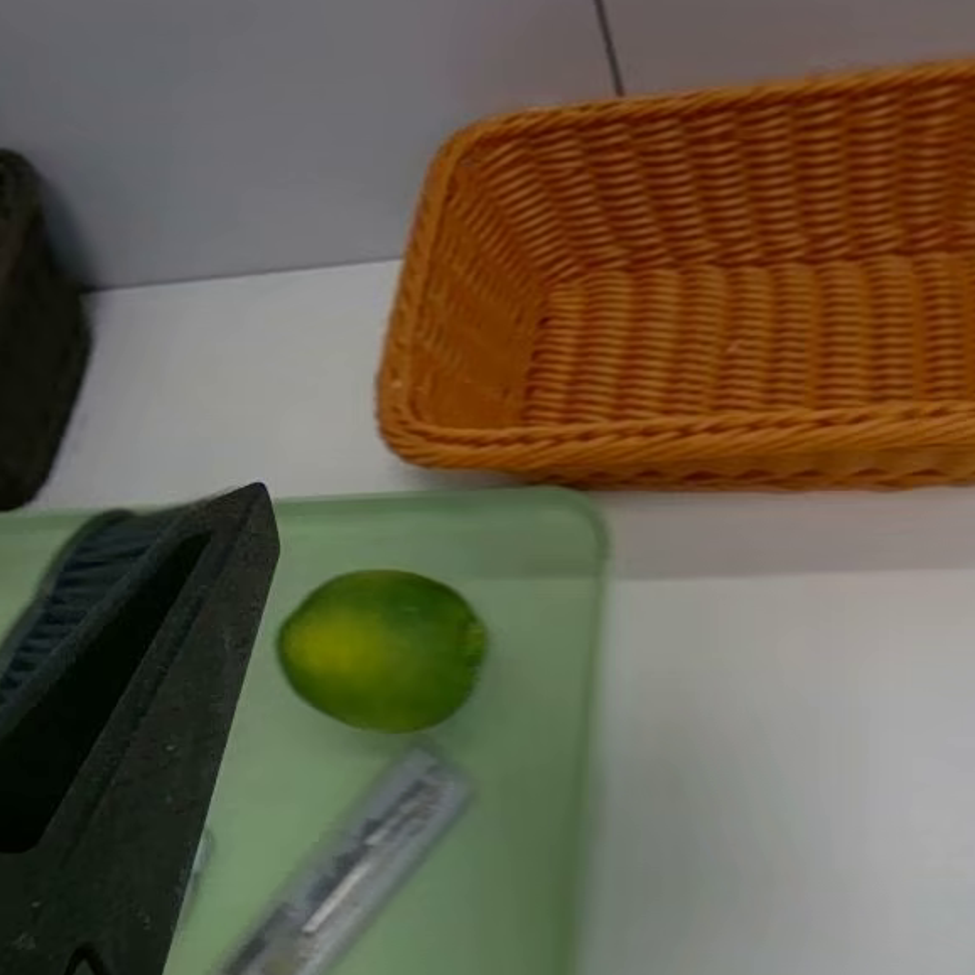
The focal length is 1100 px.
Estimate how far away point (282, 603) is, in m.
0.509
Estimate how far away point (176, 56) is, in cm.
50.6
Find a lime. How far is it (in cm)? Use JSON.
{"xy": [382, 636], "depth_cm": 41.8}
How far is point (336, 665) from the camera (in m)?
0.418
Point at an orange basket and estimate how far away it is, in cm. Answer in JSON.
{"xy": [764, 285], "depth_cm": 53.6}
